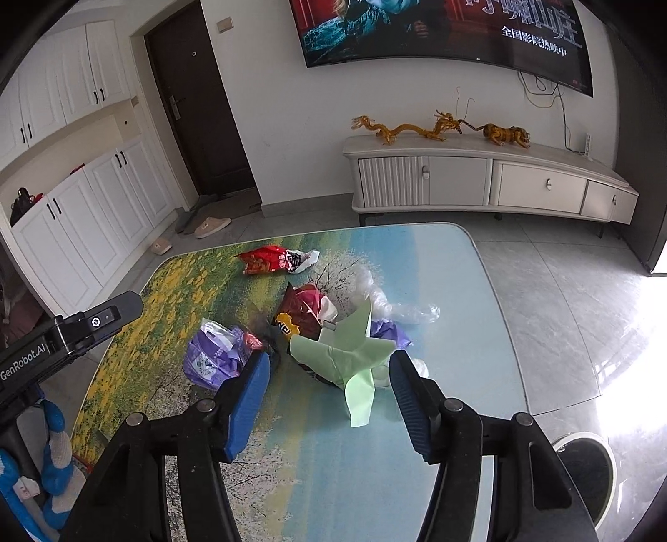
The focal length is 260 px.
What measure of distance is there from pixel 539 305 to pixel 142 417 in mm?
1054

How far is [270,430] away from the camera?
198 mm

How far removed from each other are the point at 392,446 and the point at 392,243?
10.17 inches

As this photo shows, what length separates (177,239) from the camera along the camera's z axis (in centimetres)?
169.6

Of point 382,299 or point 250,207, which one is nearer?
point 382,299

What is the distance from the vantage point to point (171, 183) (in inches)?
72.91

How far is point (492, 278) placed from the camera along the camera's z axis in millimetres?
850

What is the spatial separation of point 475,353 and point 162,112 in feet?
8.565

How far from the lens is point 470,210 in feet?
3.277

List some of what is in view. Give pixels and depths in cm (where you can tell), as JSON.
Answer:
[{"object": "folded pale green paper", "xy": [350, 355], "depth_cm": 17.1}, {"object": "red snack bag", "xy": [271, 260], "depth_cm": 32.7}, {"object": "brown snack bag", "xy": [300, 313], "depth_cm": 23.6}, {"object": "purple wrapper", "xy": [217, 355], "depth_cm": 17.8}, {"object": "dark round container", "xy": [584, 471]}, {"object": "white TV cabinet", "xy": [479, 183], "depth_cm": 89.6}]

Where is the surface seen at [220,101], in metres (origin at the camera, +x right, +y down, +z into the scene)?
(-0.863, -1.498, 1.482)

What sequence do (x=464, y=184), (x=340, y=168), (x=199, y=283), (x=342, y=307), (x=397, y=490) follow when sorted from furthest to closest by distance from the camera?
(x=340, y=168) → (x=464, y=184) → (x=199, y=283) → (x=342, y=307) → (x=397, y=490)

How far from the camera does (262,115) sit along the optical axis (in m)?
1.084

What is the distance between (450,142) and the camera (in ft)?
2.876

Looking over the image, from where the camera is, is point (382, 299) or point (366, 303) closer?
point (366, 303)

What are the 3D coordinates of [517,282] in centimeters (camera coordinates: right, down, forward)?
(73.5, -3.1, 80.6)

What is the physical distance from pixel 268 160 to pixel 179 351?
1295 millimetres

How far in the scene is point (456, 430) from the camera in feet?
0.199
